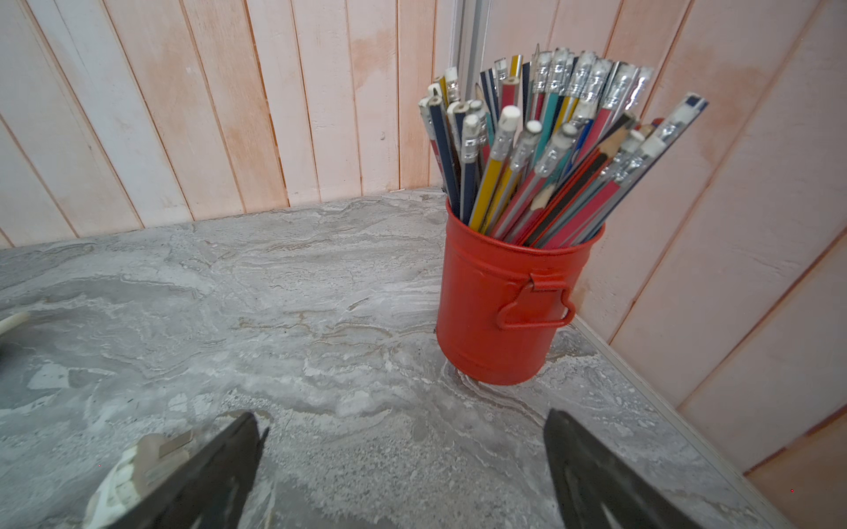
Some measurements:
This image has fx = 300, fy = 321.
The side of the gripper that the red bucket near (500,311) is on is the right.
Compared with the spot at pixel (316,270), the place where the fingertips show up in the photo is lower.
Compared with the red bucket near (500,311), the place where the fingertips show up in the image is lower.
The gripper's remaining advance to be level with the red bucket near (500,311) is 8.6 centimeters.
